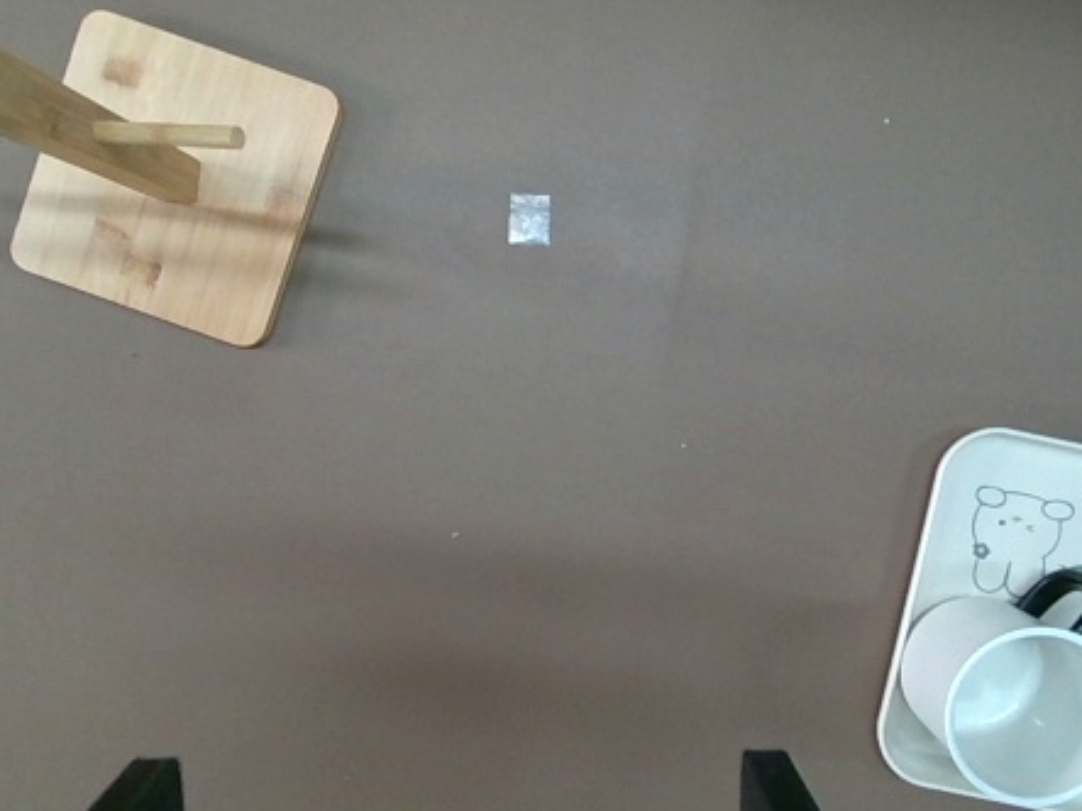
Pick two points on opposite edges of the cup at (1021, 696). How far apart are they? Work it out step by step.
Actual size ≈ 10.7 cm
Edge pixels: (996, 603), (1052, 805)
Size in the image = √((1052 − 996)² + (805 − 603)²) = 210 px
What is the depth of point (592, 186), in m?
0.56
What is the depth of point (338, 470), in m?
0.57
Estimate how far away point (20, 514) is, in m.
0.58
